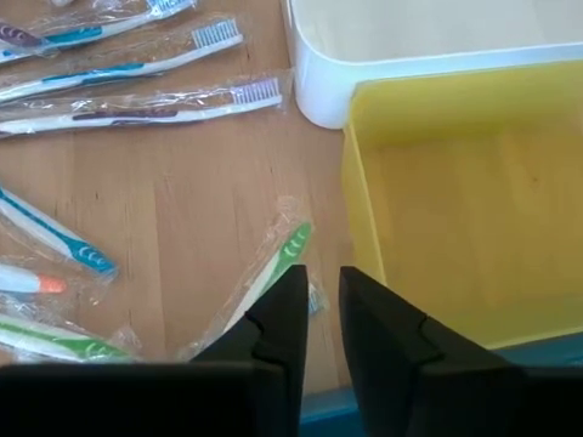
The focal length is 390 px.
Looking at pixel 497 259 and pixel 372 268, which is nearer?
pixel 372 268

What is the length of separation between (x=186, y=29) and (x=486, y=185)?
0.715ft

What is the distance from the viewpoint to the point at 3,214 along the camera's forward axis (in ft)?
0.731

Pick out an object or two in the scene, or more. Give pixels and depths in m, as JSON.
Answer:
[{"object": "green toothbrush", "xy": [272, 267], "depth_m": 0.217}, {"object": "yellow bin", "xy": [486, 193], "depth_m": 0.248}]

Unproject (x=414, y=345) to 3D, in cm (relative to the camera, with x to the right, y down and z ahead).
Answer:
(2.0, 2.1, 6.5)

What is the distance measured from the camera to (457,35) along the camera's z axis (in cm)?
27.0

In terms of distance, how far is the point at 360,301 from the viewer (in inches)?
3.38

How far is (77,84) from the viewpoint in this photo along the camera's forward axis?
241mm

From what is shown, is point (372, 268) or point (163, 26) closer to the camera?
point (372, 268)

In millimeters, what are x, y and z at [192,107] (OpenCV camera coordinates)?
(-62, -69, 245)

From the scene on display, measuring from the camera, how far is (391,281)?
23.2cm

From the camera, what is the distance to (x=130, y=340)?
21.1 centimetres

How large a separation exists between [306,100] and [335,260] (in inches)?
3.76

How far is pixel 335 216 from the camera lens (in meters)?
0.240

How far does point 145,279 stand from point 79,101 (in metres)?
0.116

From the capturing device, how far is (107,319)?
0.716 ft

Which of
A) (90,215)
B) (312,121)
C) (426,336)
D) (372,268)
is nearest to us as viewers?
(426,336)

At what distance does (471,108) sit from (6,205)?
267 mm
